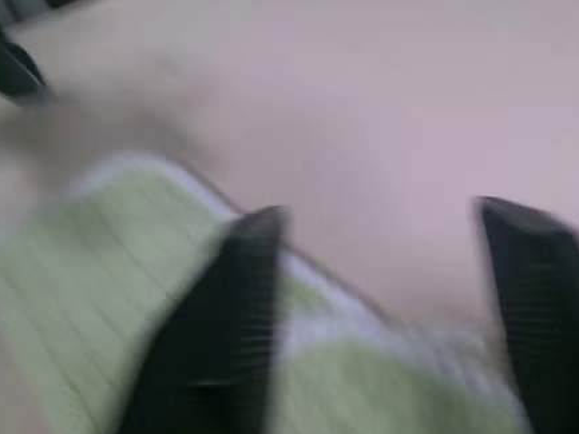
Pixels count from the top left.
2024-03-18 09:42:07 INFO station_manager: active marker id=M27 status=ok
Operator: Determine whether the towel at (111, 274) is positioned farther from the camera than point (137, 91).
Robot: No.
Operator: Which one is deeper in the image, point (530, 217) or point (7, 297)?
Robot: Point (7, 297).
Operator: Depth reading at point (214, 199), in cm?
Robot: 28.7 cm.
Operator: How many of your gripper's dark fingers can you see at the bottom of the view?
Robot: I can see two dark fingers.
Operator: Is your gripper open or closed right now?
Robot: My gripper is open, with a wide gap between its fingers.
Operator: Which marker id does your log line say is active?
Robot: The active marker id is M27.
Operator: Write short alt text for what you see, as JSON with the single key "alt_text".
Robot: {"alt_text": "Blurry view past two dark gripper fingers of pale green fabric with white edging on a light surface"}
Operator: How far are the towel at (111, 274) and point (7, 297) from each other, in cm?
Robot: 5.4 cm.
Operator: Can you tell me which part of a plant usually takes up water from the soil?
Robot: A plant usually takes up water from the soil through its roots.
